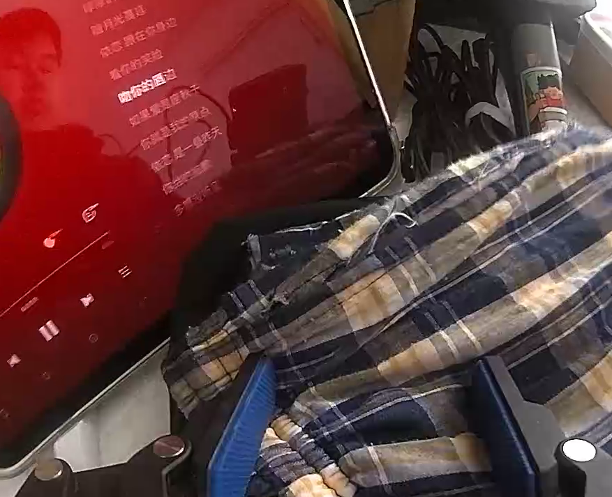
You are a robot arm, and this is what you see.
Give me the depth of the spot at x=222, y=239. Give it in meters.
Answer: 0.145 m.
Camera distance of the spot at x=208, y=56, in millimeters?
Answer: 143 mm.
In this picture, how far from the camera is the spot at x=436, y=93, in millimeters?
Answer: 221 mm.
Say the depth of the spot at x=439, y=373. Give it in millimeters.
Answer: 102 mm.
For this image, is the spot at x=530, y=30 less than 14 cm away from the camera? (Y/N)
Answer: N.
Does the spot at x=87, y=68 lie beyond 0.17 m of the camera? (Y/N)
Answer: N.
